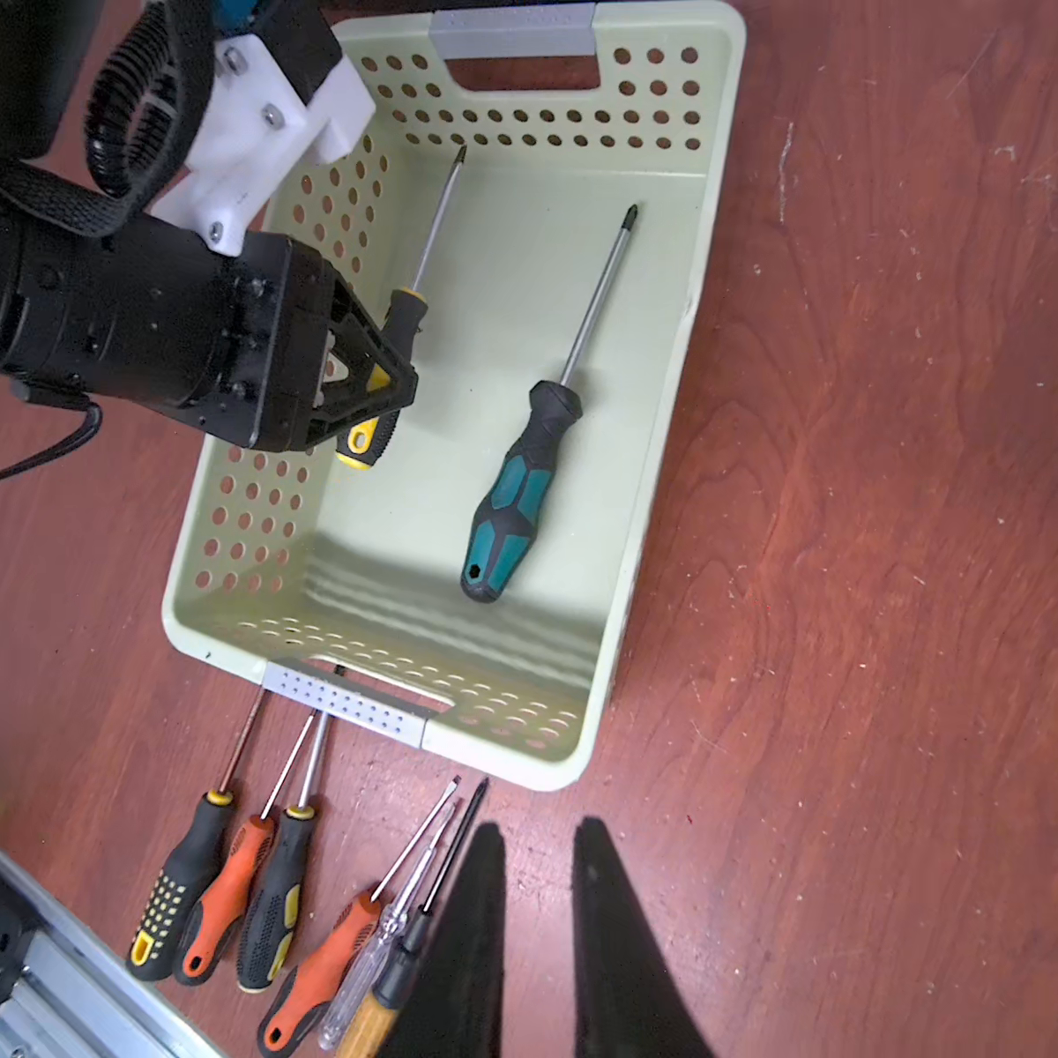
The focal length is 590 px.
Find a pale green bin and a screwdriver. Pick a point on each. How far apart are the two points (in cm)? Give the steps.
Pale green bin: pixel (317, 560), depth: about 35.1 cm
Screwdriver: pixel (505, 519), depth: about 29.3 cm
Difference in the image plane: about 11.7 cm
Depth difference = 35.1 - 29.3 = 5.8 cm
Distance = sqrt(difference in the image plane^2 + depth difference^2) = sqrt(11.7^2 + 5.8^2) = 13.1 cm
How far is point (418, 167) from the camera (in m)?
0.356
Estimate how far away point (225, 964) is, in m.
0.344
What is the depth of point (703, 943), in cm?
26.9
